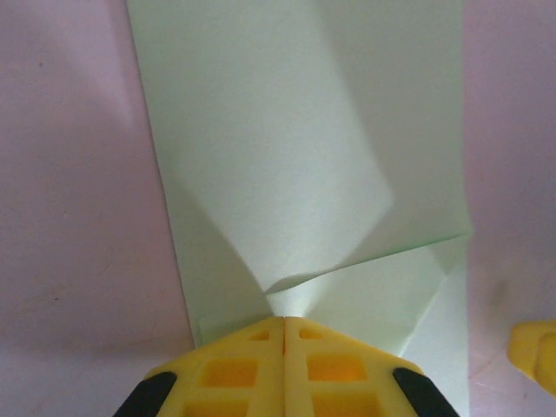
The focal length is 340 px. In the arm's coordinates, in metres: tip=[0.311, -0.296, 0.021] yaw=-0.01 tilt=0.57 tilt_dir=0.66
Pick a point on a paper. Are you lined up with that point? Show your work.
Paper: pixel (306, 116)
Spot straight below the gripper: (281, 332)
Offset right in the picture ≈ 0.007 m
Offset up in the picture ≈ 0.059 m
Picture right, in the arm's axes = (cos(yaw), sin(yaw)) = (cos(-0.01), sin(-0.01)) = (1.000, -0.010)
Picture up, in the arm's axes = (-sin(yaw), cos(yaw)) = (0.010, 1.000)
Move = offset right · picture right + offset up · picture up = 0.007 · (1.000, -0.010) + 0.059 · (0.010, 1.000) = (0.008, 0.059) m
Goal = tip + move = (0.311, -0.296) + (0.008, 0.059) = (0.319, -0.237) m
Distance to move = √(0.008² + 0.059²) = 0.060 m
Lined up (within 0.02 m)? 0.060 ≥ 0.02, so no
